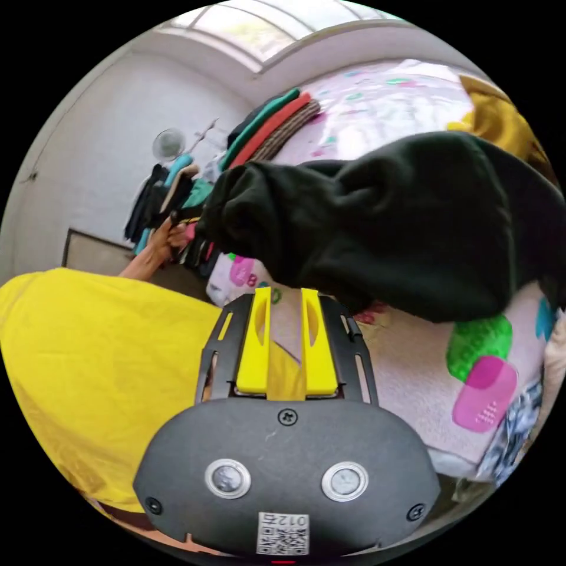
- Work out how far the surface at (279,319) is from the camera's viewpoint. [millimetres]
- about 382 millimetres
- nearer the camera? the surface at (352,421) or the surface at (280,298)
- the surface at (352,421)
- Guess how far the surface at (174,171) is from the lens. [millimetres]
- about 523 millimetres
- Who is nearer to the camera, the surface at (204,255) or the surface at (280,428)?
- the surface at (280,428)
